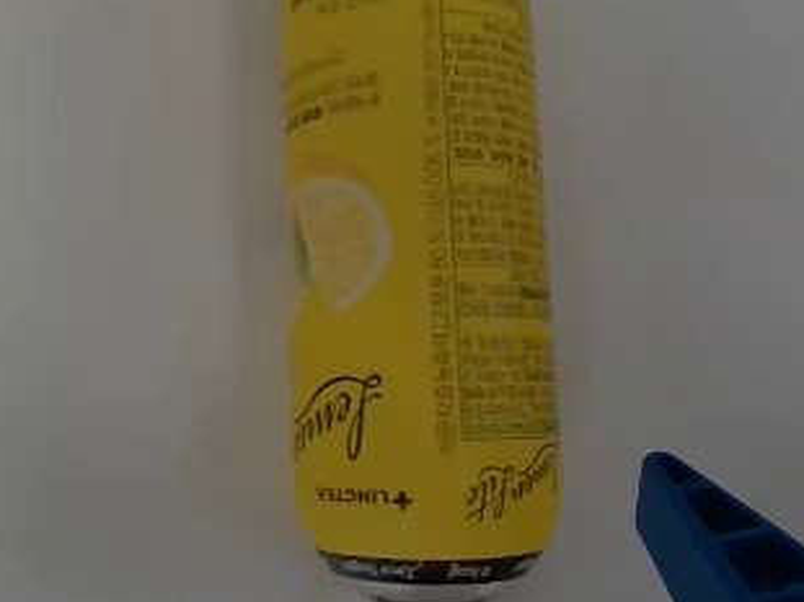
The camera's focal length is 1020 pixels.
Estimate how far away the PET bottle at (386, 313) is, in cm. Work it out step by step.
Physical span ≈ 5.9 cm
Opposite edges: (297, 317), (550, 306)
Span in the image = √((550 - 297)² + (317 - 306)²) = 253 px
Distance from the camera = focal length × physical span / span in the image = 1020 × 5.9 / 253 = 23.8 cm
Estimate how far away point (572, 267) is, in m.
0.286
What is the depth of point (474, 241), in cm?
22.6
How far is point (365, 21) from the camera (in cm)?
23.9
